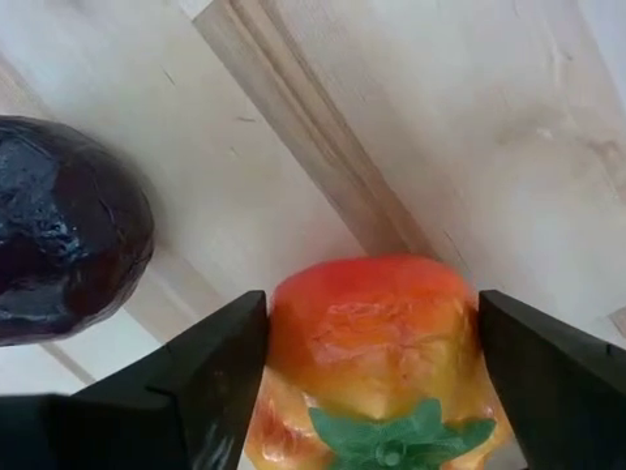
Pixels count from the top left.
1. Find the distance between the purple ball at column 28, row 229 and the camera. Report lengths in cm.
It's roughly 9.9 cm from the lens.
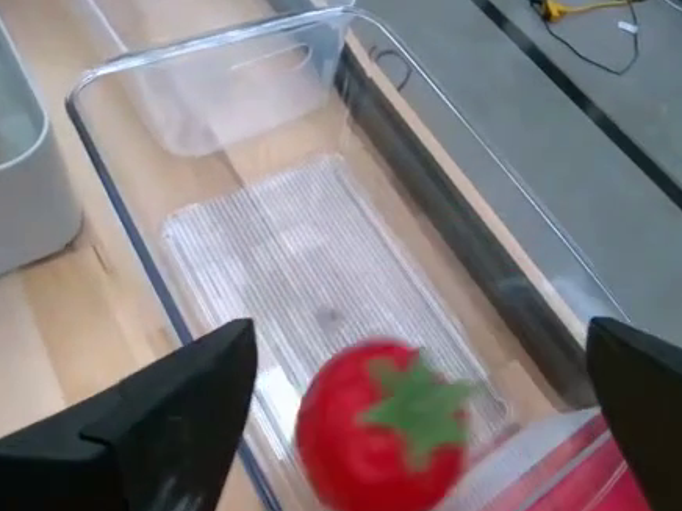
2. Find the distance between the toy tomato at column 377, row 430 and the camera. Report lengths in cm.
It's roughly 19.9 cm from the lens.
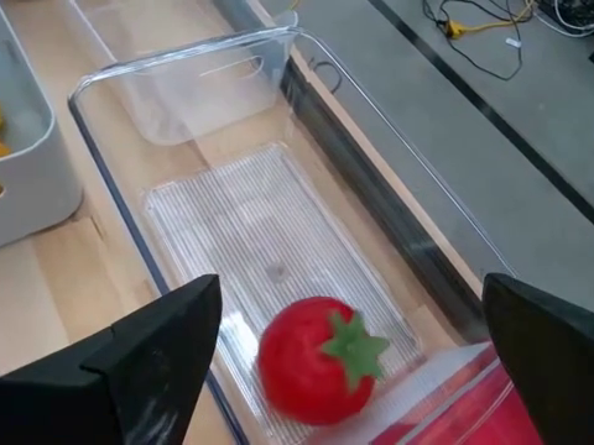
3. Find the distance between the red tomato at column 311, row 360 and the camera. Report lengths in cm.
It's roughly 20.0 cm from the lens.
